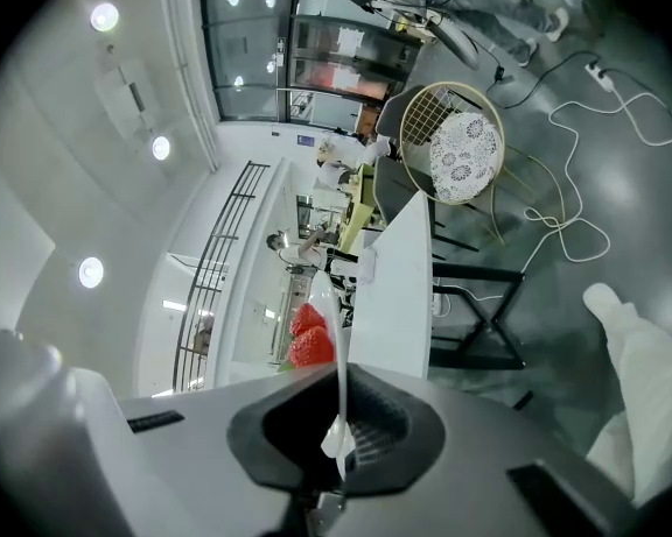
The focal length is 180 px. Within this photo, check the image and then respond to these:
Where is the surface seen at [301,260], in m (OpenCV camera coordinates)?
(-0.483, -0.116, 2.457)

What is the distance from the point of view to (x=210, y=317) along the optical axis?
131.33 inches

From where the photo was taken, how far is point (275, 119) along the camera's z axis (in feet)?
12.792

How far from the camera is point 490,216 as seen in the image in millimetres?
921

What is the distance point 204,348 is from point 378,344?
163.17 inches

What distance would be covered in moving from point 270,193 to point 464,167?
4.603m

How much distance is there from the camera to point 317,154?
13.973ft

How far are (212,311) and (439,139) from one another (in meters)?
4.450

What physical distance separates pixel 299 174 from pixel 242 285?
12.991 ft

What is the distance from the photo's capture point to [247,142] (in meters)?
4.244

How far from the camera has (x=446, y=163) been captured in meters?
0.724

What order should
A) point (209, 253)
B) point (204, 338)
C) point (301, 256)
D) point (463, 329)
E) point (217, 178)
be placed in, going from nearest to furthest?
point (463, 329)
point (301, 256)
point (204, 338)
point (209, 253)
point (217, 178)

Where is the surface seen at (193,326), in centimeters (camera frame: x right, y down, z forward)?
(-312.8, 123.1, 314.7)

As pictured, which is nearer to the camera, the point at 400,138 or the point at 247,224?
the point at 400,138

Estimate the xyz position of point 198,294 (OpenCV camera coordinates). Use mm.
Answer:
(-3003, 528, 3306)

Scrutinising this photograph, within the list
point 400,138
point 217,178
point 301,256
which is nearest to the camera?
point 400,138

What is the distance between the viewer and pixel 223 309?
306.3cm

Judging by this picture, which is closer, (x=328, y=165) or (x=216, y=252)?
(x=328, y=165)

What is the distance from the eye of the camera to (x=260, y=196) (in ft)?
13.629

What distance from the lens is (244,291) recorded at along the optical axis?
3.330 meters

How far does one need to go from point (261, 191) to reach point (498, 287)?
4.913m

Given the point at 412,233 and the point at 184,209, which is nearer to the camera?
the point at 412,233

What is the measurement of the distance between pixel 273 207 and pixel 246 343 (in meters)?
3.365
